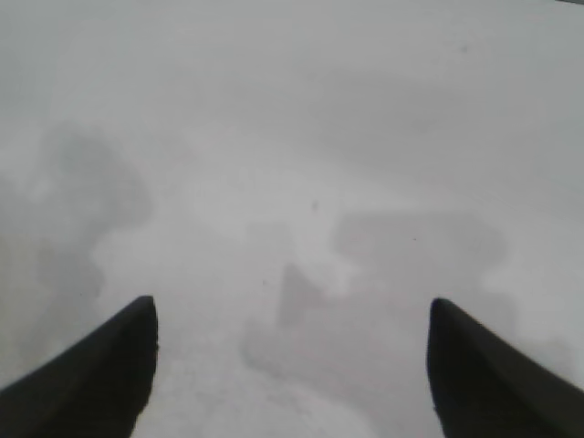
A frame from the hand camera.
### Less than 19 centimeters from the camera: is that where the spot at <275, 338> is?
no

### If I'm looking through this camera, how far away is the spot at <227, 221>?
27.7 centimeters

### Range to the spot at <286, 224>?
26.8 centimeters

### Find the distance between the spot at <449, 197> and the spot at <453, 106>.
5.1 centimeters

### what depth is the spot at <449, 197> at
24.9 centimeters

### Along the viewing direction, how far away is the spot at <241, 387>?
25.7 centimeters

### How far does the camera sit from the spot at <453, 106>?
25.8 centimeters

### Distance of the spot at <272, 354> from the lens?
25.6 centimeters

